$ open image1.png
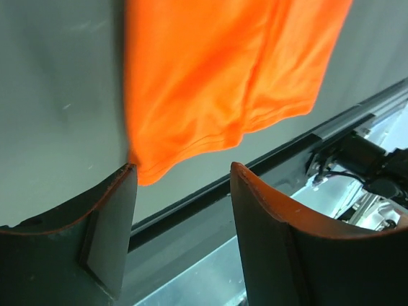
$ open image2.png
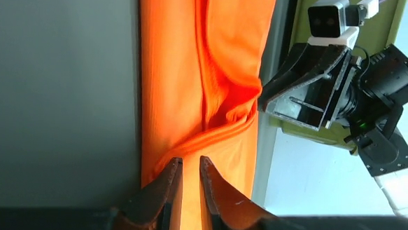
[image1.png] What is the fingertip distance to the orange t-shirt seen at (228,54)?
Estimated at 90mm.
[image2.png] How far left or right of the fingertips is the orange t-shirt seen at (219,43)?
17mm to the right or so.
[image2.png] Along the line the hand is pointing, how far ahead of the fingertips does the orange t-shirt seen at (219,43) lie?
55mm from the fingertips.
